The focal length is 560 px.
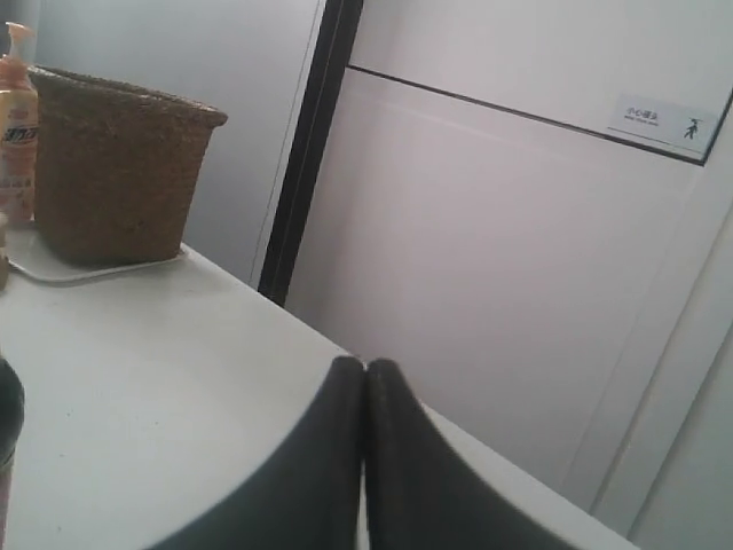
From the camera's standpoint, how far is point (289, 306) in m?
1.51

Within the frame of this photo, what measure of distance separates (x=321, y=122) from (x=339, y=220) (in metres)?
0.24

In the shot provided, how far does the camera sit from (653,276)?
3.155ft

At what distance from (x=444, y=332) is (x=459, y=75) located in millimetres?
538

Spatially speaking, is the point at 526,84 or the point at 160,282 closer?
the point at 160,282

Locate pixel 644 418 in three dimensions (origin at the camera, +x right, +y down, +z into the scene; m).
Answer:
(0.482, 0.291, 0.984)

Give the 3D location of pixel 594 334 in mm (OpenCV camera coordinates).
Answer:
(415, 151, 1026)

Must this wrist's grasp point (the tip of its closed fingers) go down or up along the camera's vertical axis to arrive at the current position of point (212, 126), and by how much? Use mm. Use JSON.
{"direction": "up", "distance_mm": 213}

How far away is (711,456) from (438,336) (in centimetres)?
52.4

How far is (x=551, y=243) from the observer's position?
106.5 cm

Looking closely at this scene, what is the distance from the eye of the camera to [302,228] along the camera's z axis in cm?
144.7

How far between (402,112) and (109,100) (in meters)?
0.68

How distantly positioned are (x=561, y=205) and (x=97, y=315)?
796 millimetres

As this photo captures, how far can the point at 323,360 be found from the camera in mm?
730

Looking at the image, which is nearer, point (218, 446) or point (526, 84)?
point (218, 446)

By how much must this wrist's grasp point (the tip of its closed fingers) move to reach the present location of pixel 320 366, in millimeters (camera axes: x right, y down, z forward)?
(-56, 114, 590)

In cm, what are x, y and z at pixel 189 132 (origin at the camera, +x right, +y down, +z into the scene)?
(-24.3, -16.4, 78.6)

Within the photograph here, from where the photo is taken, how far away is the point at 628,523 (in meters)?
1.01

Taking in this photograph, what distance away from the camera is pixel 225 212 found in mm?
1435

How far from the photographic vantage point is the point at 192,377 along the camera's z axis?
60.8 centimetres

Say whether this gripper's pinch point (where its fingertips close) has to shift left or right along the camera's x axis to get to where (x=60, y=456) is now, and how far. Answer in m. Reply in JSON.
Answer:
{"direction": "left", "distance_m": 0.239}

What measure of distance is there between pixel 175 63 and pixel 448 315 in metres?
0.98

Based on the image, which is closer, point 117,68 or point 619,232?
point 619,232

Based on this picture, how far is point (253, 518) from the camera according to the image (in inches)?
2.47

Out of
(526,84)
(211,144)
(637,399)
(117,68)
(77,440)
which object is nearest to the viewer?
(77,440)

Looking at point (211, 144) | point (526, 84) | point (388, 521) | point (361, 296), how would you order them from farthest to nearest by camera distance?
1. point (211, 144)
2. point (361, 296)
3. point (526, 84)
4. point (388, 521)

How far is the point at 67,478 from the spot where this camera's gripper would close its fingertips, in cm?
40.7
